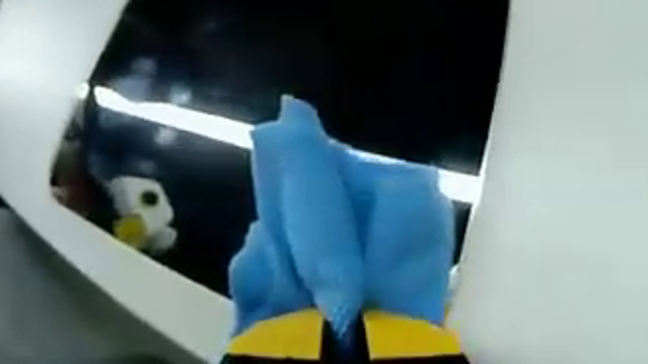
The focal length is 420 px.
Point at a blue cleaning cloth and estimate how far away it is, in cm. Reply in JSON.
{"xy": [352, 234], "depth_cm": 11.4}
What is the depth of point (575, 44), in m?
0.140
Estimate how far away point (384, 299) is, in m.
0.108
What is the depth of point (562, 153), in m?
0.128
